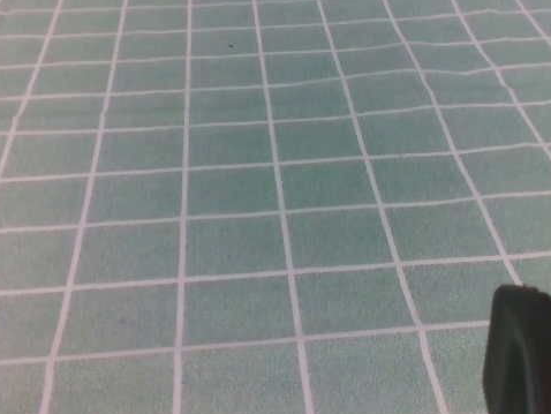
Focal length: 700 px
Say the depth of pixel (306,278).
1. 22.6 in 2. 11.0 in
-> 2
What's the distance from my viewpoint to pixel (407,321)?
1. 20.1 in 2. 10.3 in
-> 2
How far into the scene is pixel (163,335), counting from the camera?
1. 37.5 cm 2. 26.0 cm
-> 2
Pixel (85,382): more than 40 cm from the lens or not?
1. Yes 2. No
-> 2
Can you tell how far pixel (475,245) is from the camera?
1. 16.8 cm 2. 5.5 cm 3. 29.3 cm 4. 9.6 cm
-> 3
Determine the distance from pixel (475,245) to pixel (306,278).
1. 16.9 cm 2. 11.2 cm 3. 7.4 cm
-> 3
